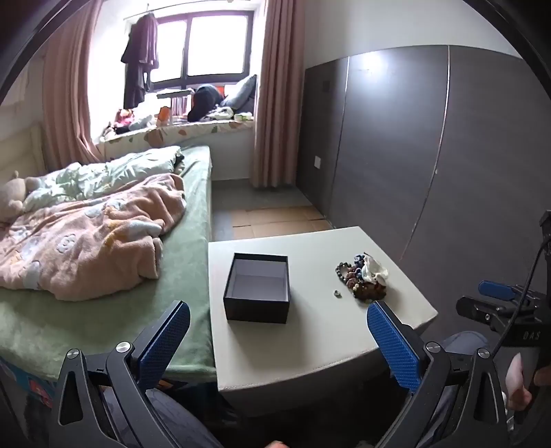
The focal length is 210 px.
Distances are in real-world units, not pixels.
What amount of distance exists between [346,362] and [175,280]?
361 mm

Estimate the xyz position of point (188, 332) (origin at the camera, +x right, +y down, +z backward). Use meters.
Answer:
(-0.148, 0.155, -0.308)

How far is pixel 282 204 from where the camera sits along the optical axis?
5.709 ft

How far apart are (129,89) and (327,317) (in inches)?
96.82

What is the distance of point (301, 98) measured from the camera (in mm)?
1573

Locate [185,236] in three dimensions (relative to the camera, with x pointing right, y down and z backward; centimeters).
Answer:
(-24.8, -0.8, -53.6)

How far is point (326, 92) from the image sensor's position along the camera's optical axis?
4.029 feet

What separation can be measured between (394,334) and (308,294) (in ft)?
1.098

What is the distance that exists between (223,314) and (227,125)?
1726 mm

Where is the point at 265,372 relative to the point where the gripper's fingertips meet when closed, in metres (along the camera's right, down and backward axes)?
(-0.017, 0.158, -0.135)

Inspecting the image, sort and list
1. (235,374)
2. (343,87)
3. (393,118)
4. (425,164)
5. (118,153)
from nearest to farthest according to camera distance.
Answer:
(235,374) → (425,164) → (393,118) → (343,87) → (118,153)

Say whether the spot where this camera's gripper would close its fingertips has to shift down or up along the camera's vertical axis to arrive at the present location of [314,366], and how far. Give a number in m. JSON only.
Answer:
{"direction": "down", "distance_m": 0.155}

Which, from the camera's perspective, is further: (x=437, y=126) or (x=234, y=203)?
(x=234, y=203)

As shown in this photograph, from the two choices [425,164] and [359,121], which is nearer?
[425,164]

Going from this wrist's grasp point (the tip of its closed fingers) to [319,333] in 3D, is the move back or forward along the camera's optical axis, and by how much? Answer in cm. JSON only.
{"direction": "forward", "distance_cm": 19.7}

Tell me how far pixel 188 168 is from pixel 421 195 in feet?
3.747

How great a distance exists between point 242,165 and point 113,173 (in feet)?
4.139

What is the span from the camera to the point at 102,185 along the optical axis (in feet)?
2.360

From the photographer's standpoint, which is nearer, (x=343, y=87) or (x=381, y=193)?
(x=381, y=193)

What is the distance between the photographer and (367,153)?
99.7 cm

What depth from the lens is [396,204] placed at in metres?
0.855

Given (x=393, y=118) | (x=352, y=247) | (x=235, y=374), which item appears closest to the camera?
(x=235, y=374)

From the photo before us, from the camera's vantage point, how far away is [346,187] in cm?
124.3

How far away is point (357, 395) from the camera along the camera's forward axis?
547 millimetres

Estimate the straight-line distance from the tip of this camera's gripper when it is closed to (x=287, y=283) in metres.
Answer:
0.225

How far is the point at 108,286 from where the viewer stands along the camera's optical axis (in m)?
0.326

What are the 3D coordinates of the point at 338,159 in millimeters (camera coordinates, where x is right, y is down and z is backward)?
(403, -528, -1281)
